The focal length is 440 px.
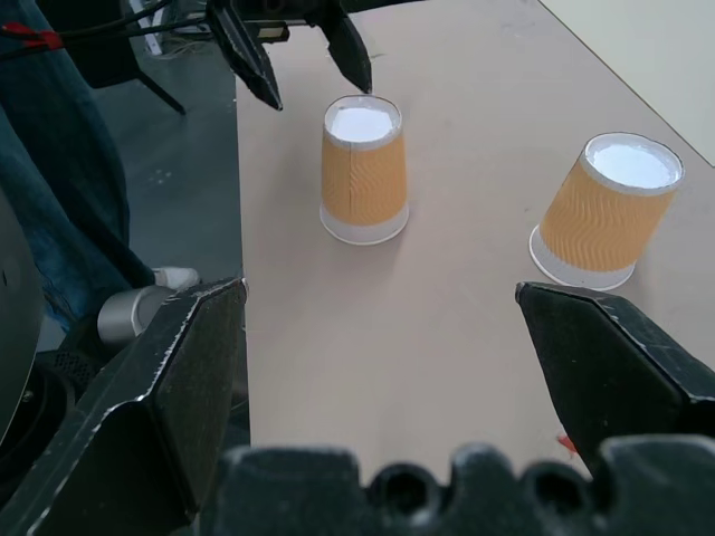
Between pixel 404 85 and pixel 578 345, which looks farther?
pixel 404 85

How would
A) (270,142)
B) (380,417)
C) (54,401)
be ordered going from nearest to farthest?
(380,417) < (54,401) < (270,142)

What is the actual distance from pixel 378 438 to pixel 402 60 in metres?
0.438

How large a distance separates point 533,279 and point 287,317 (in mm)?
173

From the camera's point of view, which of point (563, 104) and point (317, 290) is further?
point (563, 104)

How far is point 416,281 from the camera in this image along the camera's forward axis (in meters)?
0.313

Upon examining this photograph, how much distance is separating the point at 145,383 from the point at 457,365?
0.237m

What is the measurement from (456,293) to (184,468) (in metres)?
0.261

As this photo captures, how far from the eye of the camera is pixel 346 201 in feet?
1.009

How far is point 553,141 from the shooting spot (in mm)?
409

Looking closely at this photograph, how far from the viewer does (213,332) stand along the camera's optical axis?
0.078 meters

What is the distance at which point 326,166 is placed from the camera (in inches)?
11.90

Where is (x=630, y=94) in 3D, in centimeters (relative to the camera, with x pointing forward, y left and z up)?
(45.1, -28.8, 17.8)

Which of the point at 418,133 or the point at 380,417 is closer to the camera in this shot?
the point at 380,417

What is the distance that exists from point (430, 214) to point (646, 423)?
298mm

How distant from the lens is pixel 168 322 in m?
0.069

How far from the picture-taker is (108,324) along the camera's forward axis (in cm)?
42.9

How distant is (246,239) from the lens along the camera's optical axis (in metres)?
0.343

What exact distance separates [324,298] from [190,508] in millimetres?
242

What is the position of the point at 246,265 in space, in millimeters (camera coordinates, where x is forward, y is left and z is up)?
(326, 78, 1)

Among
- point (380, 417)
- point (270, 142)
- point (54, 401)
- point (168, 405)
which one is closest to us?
point (168, 405)

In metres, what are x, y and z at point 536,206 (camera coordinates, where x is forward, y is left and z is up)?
(0.355, -0.149, 0.049)

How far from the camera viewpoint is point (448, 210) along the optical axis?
0.355 meters
